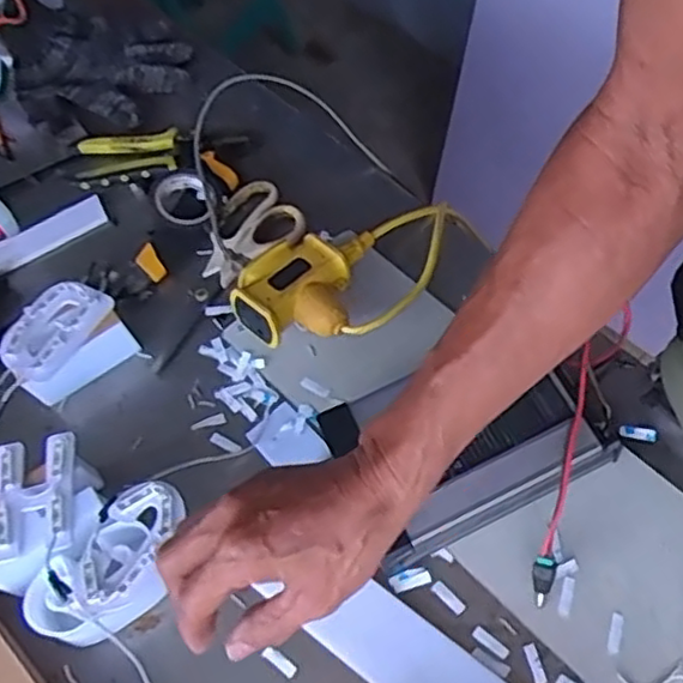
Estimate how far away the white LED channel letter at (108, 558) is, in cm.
50.5
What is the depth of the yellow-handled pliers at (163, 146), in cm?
70.7
